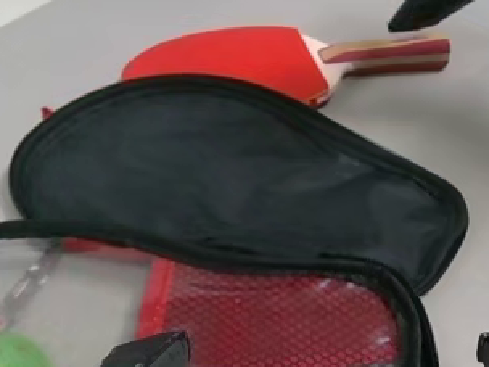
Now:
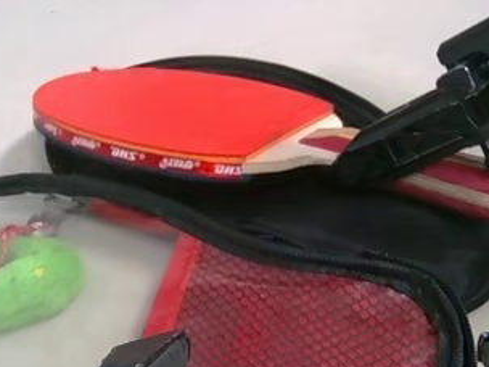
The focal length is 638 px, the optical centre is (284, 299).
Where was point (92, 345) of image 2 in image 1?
out of view
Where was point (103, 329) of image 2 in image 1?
out of view
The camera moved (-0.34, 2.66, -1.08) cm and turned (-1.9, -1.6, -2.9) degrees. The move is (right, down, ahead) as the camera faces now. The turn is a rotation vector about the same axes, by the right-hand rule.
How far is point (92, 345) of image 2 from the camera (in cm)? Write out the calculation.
Same point in image 1: out of view, so can't triangulate
Estimated depth ≈ 24.1 cm
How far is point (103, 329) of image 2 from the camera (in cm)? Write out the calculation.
Same point in image 1: out of view, so can't triangulate
Estimated depth ≈ 24.6 cm
